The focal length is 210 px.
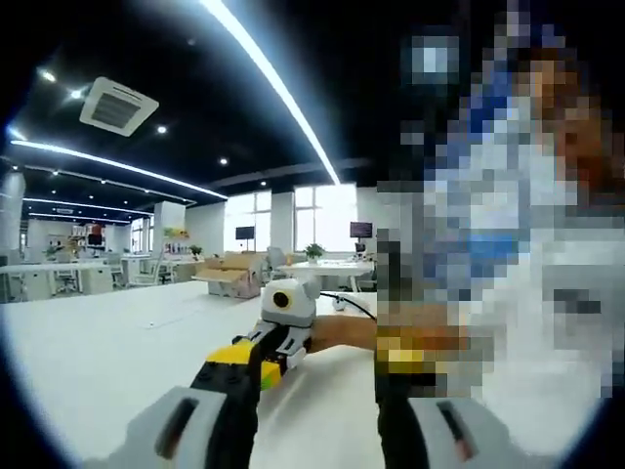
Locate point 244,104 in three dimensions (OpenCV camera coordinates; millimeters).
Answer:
(-1025, -2023, 2283)

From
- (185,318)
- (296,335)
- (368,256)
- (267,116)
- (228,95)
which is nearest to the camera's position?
(296,335)

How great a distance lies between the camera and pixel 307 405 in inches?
8.71

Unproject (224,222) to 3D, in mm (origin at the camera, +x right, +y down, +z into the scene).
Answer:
(-2843, -739, 5848)

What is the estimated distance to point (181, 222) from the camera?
14.326ft

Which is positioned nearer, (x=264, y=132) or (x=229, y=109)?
(x=229, y=109)

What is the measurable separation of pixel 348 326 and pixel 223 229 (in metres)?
6.243

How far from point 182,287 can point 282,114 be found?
2862 mm

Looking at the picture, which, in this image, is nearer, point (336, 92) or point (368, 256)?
point (336, 92)

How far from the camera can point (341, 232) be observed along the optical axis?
503.3 centimetres

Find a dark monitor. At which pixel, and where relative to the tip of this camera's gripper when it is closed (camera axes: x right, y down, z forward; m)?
(360,230), offset (0.973, -0.408, 4.326)

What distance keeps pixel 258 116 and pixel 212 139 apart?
1027 mm

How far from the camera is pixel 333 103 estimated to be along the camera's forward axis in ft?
8.069

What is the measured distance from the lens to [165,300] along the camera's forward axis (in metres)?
0.684

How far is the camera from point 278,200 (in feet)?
18.252

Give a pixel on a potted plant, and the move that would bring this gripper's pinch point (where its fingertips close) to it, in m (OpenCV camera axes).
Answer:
(313, 251), offset (-0.040, 0.030, 3.053)

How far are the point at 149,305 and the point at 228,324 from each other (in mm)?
408

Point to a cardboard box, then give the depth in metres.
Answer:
[229,274], 0.813 metres

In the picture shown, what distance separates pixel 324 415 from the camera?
0.200 meters

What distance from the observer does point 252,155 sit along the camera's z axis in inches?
152.37
